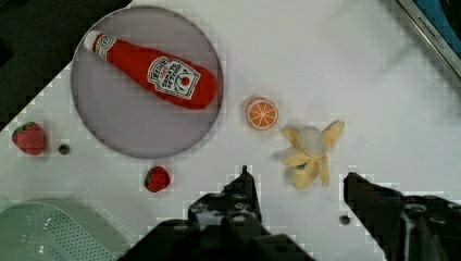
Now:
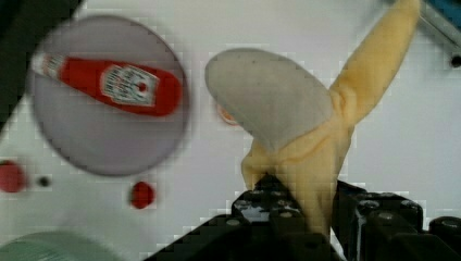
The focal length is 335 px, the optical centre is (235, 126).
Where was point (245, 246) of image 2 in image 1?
on the gripper
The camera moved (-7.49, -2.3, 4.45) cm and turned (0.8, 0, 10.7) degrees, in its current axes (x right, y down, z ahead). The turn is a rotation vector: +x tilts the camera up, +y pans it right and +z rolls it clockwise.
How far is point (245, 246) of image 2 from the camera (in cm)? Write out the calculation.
Same point in image 1: it moves with the camera, so can't triangulate
Depth by eye ≈ 10.6 cm
